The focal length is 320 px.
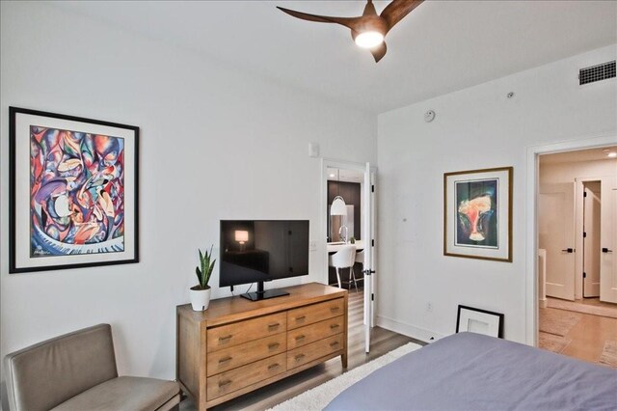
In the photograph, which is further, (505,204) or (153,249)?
(505,204)

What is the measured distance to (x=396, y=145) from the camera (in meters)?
4.25

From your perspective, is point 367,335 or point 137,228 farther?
point 367,335

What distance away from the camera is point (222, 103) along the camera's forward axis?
2975mm

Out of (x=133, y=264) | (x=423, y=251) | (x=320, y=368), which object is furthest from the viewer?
(x=423, y=251)

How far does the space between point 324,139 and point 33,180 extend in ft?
8.89

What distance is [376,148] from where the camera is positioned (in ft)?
14.7

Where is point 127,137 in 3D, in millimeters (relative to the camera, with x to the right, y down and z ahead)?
(-1379, -519, 2432)

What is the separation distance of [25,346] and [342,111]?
3.65 metres

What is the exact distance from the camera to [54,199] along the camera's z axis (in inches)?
83.5

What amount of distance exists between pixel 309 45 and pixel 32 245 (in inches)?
96.6

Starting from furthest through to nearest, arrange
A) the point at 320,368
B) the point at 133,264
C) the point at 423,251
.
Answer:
the point at 423,251, the point at 320,368, the point at 133,264

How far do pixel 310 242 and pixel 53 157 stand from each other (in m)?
2.43

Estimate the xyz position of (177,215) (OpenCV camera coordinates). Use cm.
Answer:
(-110, 9, 268)

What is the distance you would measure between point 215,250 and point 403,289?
2.51m

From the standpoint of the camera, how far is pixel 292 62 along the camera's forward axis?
9.56 ft

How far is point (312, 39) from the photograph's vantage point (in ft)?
8.29

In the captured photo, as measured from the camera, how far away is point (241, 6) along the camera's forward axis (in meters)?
2.12

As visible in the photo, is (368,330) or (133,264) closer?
(133,264)

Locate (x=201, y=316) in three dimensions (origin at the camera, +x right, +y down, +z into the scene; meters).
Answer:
(-0.79, 0.82, 2.35)

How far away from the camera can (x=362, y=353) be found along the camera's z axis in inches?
136

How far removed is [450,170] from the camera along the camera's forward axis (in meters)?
3.68

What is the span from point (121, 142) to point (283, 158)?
1.53 m
